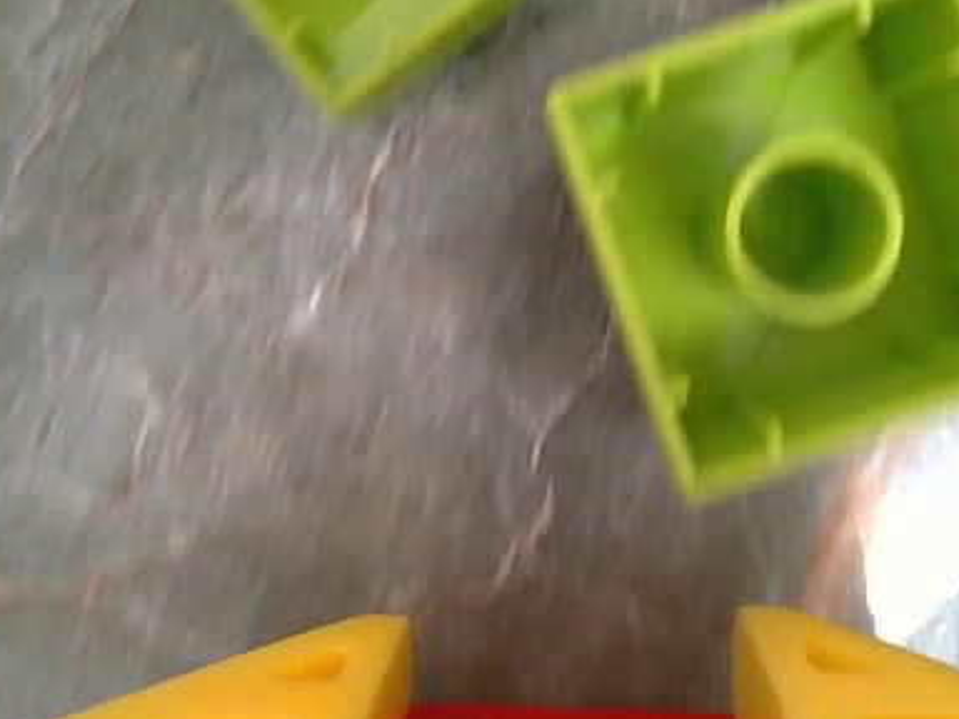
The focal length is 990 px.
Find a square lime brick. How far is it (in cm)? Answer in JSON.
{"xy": [802, 176], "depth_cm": 8.0}
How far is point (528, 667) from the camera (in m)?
0.097
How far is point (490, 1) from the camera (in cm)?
8.2
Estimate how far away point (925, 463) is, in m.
0.096
